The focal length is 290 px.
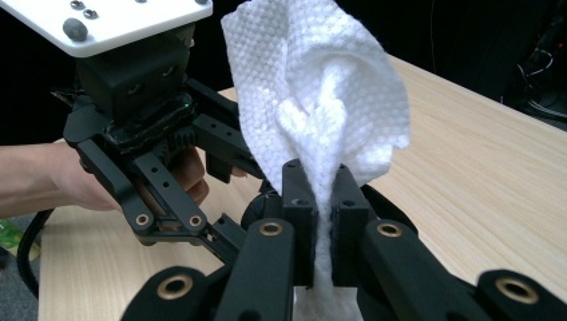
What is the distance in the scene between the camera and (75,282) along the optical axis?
0.810ft

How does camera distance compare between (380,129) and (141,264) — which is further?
(141,264)

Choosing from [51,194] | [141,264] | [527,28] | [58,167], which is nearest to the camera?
[58,167]

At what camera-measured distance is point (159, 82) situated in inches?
5.88

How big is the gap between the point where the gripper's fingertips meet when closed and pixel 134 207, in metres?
0.08

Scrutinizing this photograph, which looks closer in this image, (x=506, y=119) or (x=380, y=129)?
(x=380, y=129)

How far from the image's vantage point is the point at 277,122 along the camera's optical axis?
115mm

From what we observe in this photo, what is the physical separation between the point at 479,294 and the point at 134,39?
0.470 feet

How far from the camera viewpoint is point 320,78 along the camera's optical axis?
0.10 metres

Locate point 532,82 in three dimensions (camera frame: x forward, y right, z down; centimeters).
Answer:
(137.1, 118.6, -37.1)

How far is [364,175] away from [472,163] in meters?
0.29

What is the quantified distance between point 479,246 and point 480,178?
0.310 feet

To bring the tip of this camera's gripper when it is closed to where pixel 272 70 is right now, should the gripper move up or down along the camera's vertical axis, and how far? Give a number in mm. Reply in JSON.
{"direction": "up", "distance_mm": 44}

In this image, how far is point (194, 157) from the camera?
0.20m

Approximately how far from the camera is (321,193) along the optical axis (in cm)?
8.7

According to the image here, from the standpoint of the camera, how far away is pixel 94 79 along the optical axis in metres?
0.13

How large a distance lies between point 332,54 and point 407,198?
0.25 metres

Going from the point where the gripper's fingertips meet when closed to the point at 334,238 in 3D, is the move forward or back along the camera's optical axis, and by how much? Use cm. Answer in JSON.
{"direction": "back", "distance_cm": 3.5}

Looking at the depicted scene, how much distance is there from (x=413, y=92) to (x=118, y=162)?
44.7cm

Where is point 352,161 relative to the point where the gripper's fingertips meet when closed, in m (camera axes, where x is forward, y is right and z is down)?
(0.003, 0.019, -0.006)

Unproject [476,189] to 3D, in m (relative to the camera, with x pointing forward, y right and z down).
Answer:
(0.312, 0.209, 0.031)

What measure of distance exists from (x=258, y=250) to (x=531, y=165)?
1.325ft

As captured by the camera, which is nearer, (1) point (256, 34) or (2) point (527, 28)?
(1) point (256, 34)

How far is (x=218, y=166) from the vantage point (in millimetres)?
210

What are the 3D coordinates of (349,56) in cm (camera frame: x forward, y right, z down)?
(9.5, 2.2, -3.4)

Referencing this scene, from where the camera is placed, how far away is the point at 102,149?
15.1cm

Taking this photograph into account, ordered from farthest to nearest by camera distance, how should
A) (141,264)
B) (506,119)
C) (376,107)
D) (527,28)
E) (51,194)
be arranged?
(527,28), (506,119), (141,264), (51,194), (376,107)
